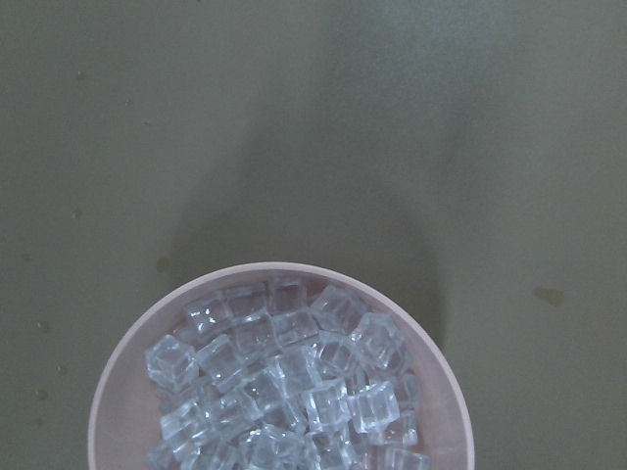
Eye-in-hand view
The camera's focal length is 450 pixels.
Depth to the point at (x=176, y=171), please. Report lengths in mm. 330
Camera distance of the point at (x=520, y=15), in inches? 12.3
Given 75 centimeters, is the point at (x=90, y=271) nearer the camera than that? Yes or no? yes
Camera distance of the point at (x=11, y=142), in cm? 33.6
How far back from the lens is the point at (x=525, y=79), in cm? 31.5
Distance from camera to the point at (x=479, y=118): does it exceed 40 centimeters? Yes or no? no
